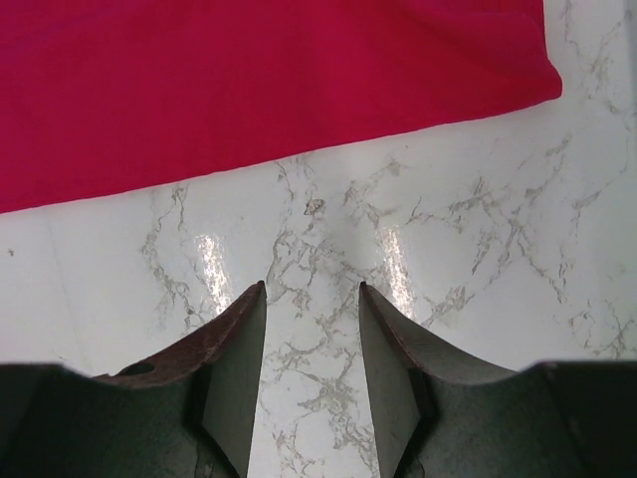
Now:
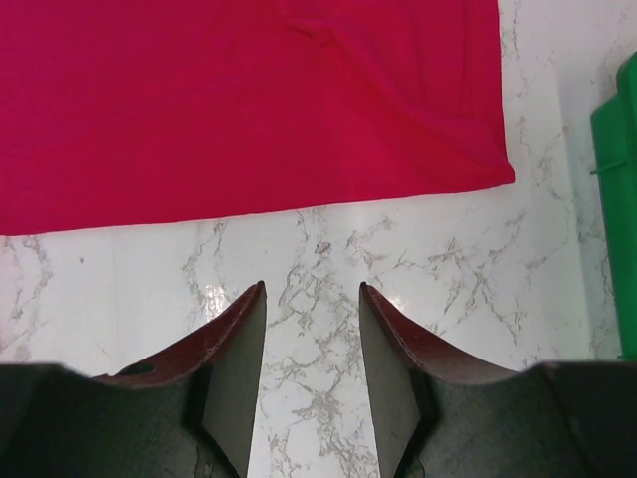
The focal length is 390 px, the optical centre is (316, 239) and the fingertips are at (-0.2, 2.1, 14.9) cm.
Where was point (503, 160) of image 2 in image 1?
[547, 66]
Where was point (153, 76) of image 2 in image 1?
out of view
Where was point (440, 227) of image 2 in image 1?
[463, 166]
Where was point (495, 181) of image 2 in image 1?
[534, 98]
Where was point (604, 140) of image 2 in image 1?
out of view
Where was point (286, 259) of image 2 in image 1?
[269, 226]
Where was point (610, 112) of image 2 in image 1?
out of view
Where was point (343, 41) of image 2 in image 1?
out of view
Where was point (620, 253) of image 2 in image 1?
out of view
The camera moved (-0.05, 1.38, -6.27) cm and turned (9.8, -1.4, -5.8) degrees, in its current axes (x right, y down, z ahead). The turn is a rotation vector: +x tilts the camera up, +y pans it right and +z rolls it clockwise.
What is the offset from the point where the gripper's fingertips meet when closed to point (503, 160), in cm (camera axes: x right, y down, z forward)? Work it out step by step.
Same point in image 1: (547, 66)
Lens distortion: small
With the camera's turn undone = (547, 66) rotated by (-9.8, 1.4, 5.8) degrees = (560, 162)
Parallax in x = 560 - 503 = 57 px
Pixels from centre = 560 - 316 = 244 px
Depth = (focal length × move right - pixels from centre × move ahead) / parallax = (390 × (-0.05) - 244 × (-6.27)) / 57 = (-19.5 - (-1529.88)) / 57 = 1510.38 / 57 = 26.5 cm
Right of the camera = (x - centre x) × depth / focal length = (503 - 316) × 26.5 / 390 = 12.7 cm
Down from the camera = (y - centre y) × depth / focal length = (160 - 239) × 26.5 / 390 = -5.4 cm
Offset = (right, down, depth) - fingertips = (12.7, -5.4, 26.5) - (-0.2, 2.1, 14.9) = (12.9, -7.5, 11.6) cm
If I closed now, would that point be between the fingertips? no
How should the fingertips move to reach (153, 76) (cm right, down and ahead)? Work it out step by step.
Same point in image 1: out of view, so can't triangulate
Depth ≈ 30.4 cm
Right of the camera ≈ -12.8 cm
Down from the camera ≈ -12.9 cm
Offset = (right, down, depth) - fingertips = (-12.8, -12.9, 30.4) - (-0.2, 2.1, 14.9) = (-12.6, -15.0, 15.5) cm
If I closed now, would that point be between the fingertips? no
